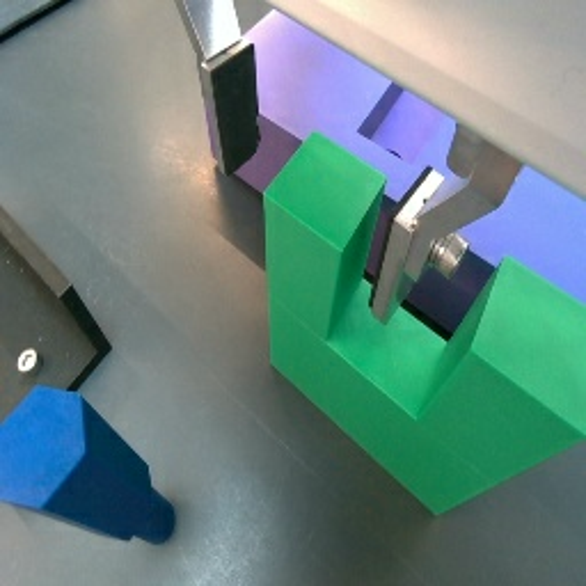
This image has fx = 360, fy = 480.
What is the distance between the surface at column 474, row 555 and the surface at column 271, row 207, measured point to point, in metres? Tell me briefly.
Roughly 0.151 m in a straight line.
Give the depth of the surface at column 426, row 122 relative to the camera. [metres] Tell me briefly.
Its depth is about 0.234 m.
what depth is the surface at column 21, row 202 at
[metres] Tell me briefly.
Around 0.244 m.
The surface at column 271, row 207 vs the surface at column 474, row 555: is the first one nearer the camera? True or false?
true
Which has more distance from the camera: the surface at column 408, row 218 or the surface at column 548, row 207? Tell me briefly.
The surface at column 548, row 207 is further away.
